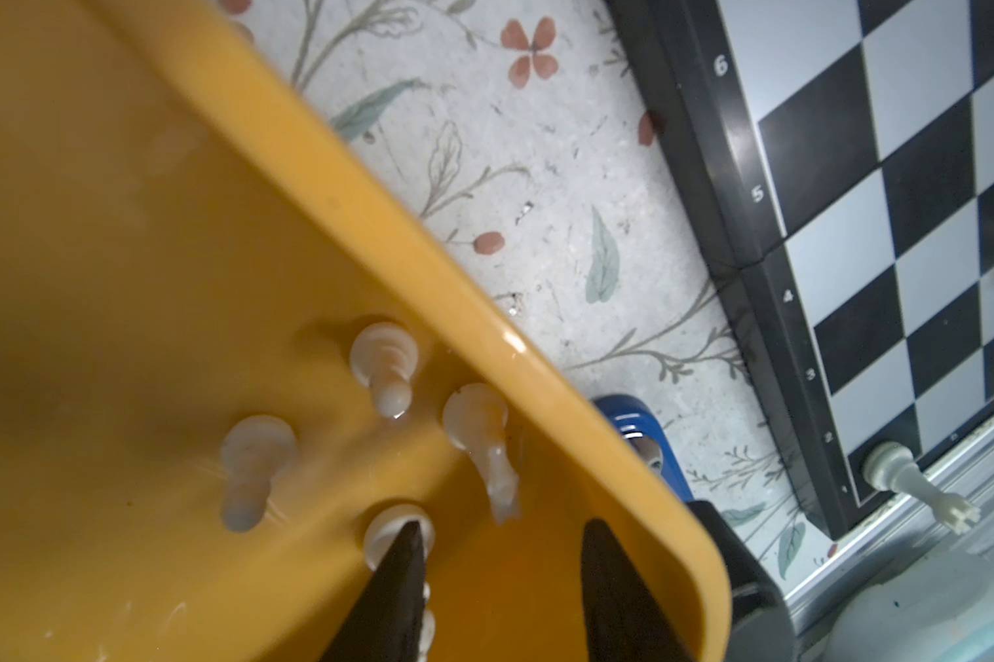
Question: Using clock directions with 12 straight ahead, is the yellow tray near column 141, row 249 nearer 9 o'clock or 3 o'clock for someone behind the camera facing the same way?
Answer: 9 o'clock

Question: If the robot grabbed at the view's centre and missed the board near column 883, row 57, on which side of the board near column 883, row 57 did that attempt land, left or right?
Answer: Left

